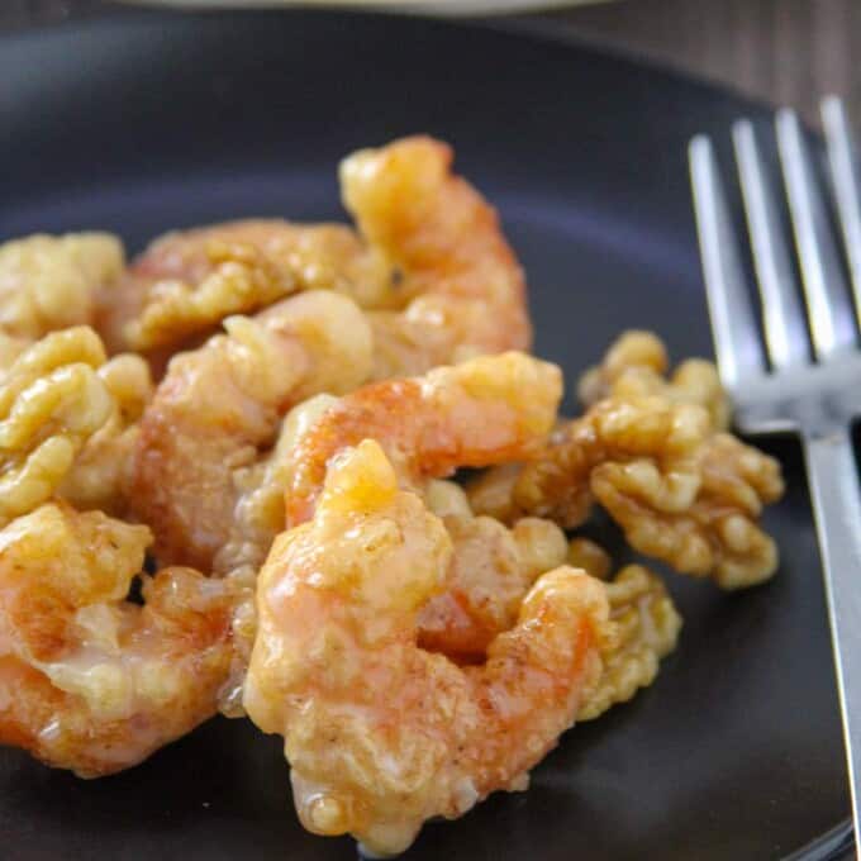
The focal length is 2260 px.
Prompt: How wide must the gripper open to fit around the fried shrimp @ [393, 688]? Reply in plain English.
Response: Width-wise, the fried shrimp @ [393, 688] comes in at 0.036 meters.

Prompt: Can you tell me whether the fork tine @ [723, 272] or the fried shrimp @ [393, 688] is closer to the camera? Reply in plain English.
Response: Of the fork tine @ [723, 272] and the fried shrimp @ [393, 688], nearest the camera position is the fried shrimp.

